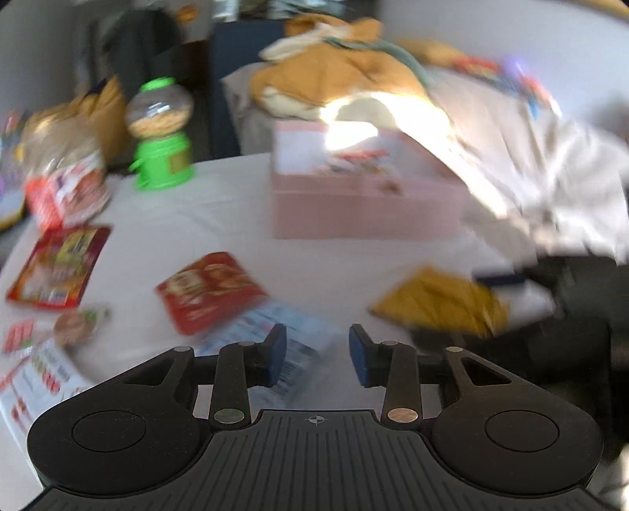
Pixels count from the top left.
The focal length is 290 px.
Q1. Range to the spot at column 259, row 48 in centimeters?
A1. I'd estimate 121.4 cm.

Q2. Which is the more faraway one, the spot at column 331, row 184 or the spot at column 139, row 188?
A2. The spot at column 139, row 188 lies farther out.

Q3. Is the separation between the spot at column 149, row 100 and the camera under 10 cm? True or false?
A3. False.

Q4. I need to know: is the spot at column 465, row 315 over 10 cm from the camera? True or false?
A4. True.

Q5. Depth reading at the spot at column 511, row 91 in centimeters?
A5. Maybe 69.0 cm.

